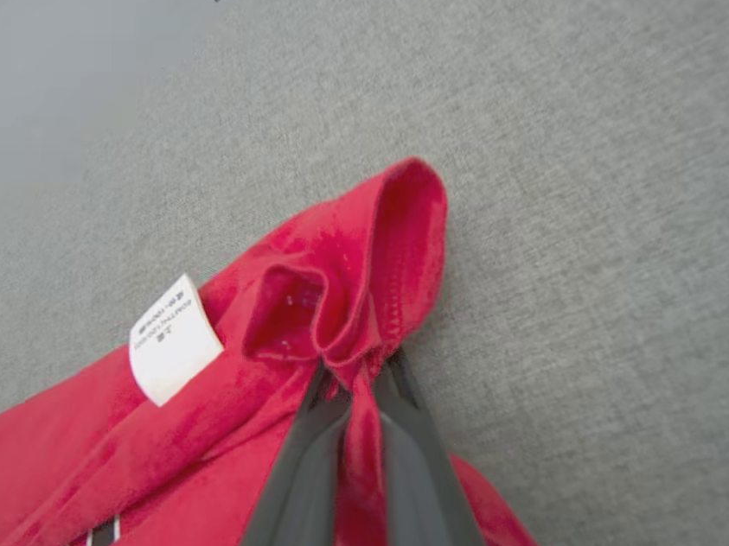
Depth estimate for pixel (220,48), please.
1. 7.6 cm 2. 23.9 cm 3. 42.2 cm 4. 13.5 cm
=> 2.
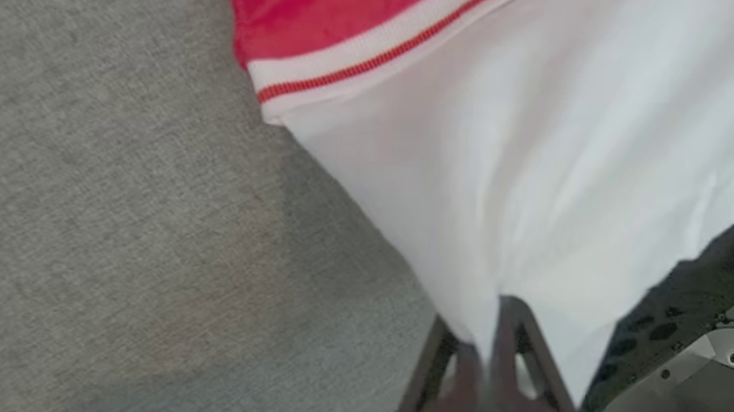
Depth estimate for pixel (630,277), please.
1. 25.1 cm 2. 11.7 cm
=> 2.
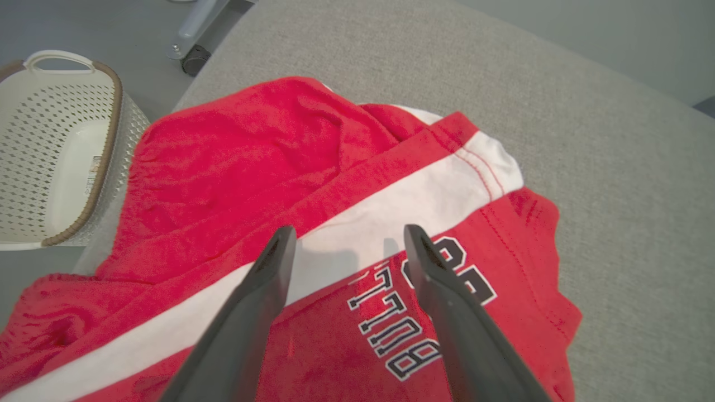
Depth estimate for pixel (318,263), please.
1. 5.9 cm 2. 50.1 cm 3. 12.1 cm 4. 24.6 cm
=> 3.
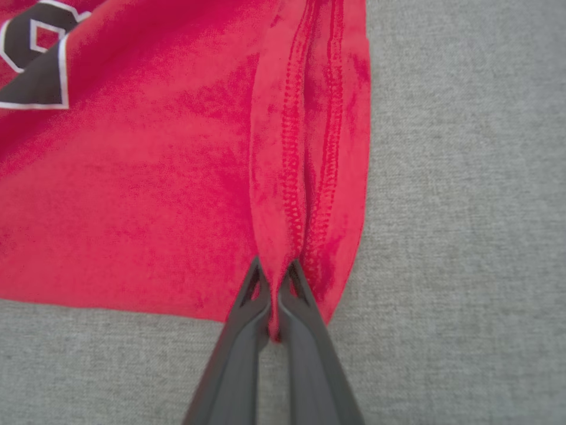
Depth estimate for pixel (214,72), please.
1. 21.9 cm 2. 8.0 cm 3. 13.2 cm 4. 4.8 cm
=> 3.
